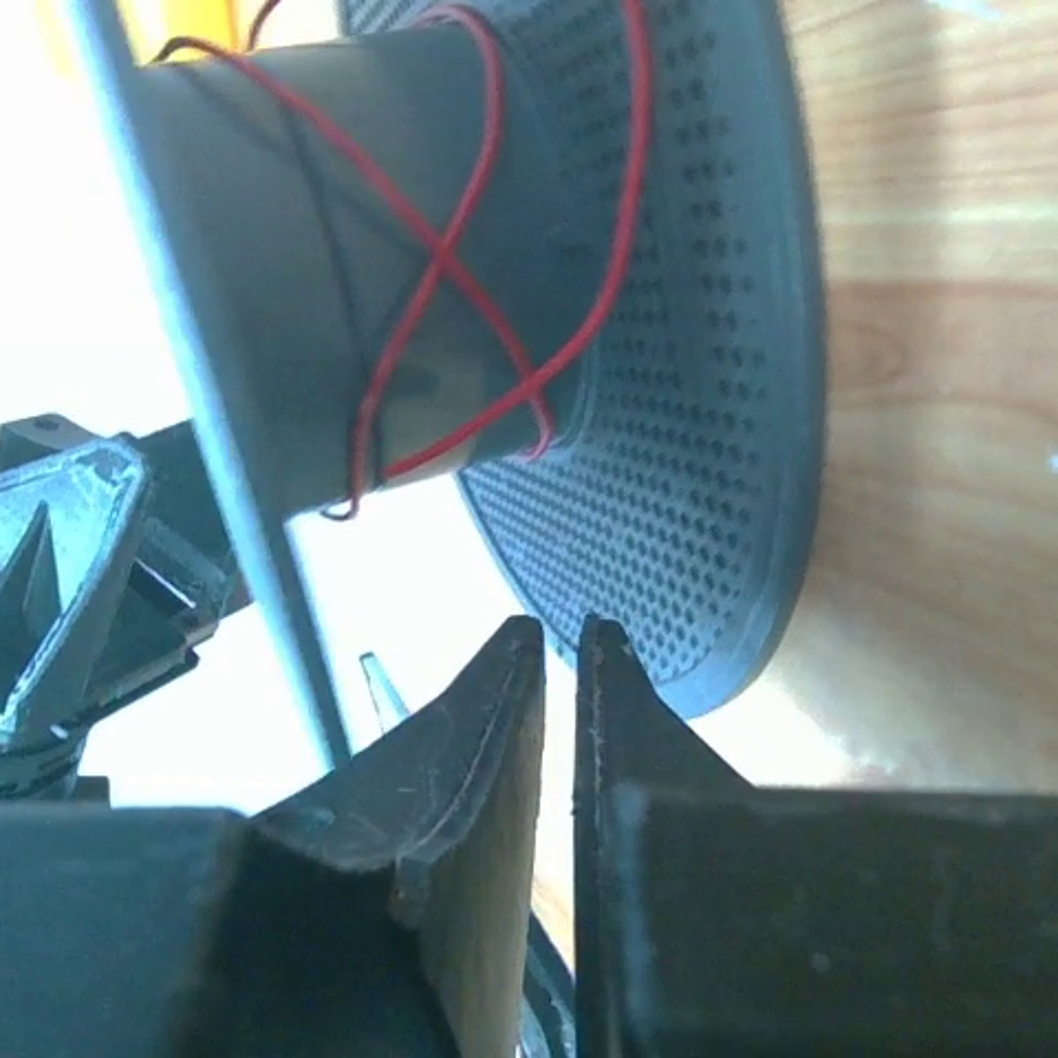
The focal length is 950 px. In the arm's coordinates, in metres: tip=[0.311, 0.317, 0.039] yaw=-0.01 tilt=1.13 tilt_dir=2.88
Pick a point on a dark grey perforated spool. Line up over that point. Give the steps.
Dark grey perforated spool: at (649, 530)
Spot straight below the gripper: (685, 592)
Offset right in the picture ≈ -0.013 m
Offset up in the picture ≈ 0.004 m
Picture right, in the arm's axes = (cos(yaw), sin(yaw)) = (cos(-0.01), sin(-0.01)) = (1.000, -0.010)
Picture up, in the arm's axes = (-sin(yaw), cos(yaw)) = (0.010, 1.000)
Move = offset right * picture right + offset up * picture up = -0.013 * (1.000, -0.010) + 0.004 * (0.010, 1.000) = (-0.013, 0.004) m
Target = tip + move = (0.311, 0.317) + (-0.013, 0.004) = (0.298, 0.321) m
Length of the move = sqrt((-0.013)^2 + 0.004^2) = 0.014 m
Lined up to begin with (within 0.02 m)? 0.014 < 0.02, so yes
